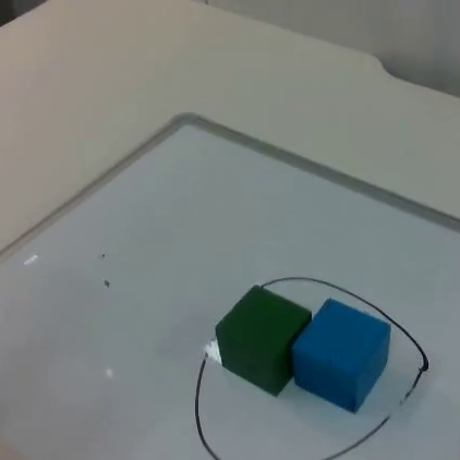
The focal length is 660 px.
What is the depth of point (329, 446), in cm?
45.1
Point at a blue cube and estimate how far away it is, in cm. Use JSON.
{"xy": [340, 351], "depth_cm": 43.6}
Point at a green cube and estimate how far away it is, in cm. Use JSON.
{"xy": [257, 333], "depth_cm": 45.3}
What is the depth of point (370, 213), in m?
0.60
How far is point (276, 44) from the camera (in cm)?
81.9
